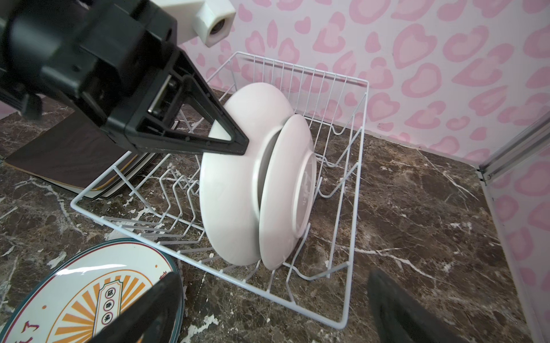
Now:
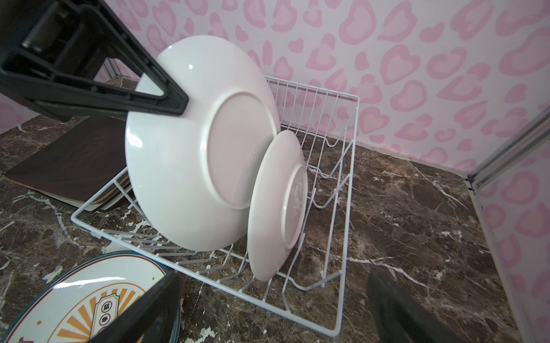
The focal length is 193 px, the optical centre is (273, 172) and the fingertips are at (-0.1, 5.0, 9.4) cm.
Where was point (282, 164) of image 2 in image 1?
[293, 151]
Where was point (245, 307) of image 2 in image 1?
[248, 296]
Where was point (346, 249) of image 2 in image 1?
[354, 239]
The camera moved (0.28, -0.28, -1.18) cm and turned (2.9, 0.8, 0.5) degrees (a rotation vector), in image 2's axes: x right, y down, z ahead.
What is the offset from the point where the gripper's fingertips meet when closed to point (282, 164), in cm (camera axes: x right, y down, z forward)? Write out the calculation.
Same point in image 1: (293, 151)
Lens distortion: small
With the camera's turn undone = (293, 151) rotated by (-2.9, -0.8, -0.5) degrees = (290, 161)
Parallax in x = 290 - 282 = 8 px, too small to triangulate
Estimated depth ≈ 19.4 cm
Right of the camera = (x - centre x) × depth / focal length = (282 - 273) × 19.4 / 193 = 0.9 cm
Down from the camera = (y - centre y) × depth / focal length = (164 - 172) × 19.4 / 193 = -0.8 cm
From the fingertips = (right, down, depth) - fingertips = (0.9, -0.8, 19.4) - (-0.1, 5.0, 9.4) = (1.0, -5.8, 10.0) cm
Would closing now pinch that exact spot? no
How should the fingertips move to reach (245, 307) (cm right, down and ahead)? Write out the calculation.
Same point in image 1: (248, 296)
Lens distortion: small
With the camera's turn undone = (248, 296) rotated by (-2.9, -0.8, -0.5) degrees = (245, 311)
Parallax in y = 311 - 307 = 4 px, too small to triangulate
Estimated depth ≈ 28.5 cm
Right of the camera ≈ -4.1 cm
Down from the camera ≈ 18.9 cm
From the fingertips = (right, down, depth) - fingertips = (-4.1, 18.9, 28.5) - (-0.1, 5.0, 9.4) = (-4.0, 13.9, 19.1) cm
Would closing now pinch that exact spot? no
